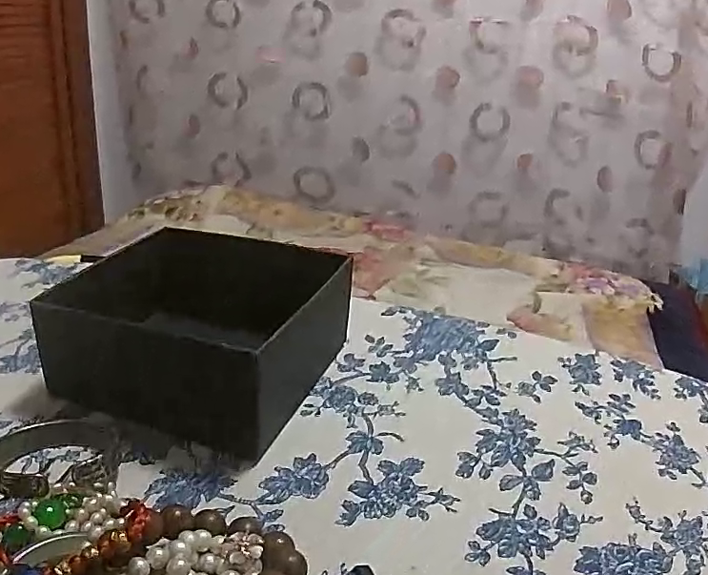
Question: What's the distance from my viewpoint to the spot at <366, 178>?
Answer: About 221.4 cm.

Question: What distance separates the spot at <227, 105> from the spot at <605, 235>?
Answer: About 149.0 cm.

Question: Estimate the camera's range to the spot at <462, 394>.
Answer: About 32.4 cm.

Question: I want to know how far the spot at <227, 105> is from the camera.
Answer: About 219.1 cm.

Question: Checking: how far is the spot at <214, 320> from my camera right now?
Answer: About 37.0 cm.

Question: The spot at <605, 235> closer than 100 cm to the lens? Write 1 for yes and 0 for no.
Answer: 0

